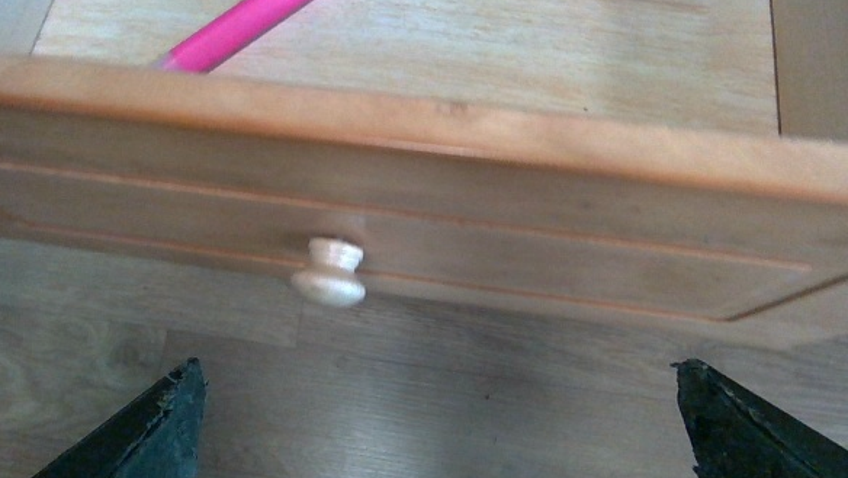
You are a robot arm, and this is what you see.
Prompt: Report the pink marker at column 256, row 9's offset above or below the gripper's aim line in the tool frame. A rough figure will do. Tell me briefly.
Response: Go 3 centimetres up.

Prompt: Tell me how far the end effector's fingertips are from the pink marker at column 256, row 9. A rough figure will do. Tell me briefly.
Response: roughly 22 centimetres

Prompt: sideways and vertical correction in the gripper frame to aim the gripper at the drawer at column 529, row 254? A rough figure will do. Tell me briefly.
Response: You'd move 4 centimetres right and 2 centimetres down.

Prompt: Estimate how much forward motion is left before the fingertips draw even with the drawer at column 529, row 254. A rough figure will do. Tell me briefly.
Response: That'd be 8 centimetres.

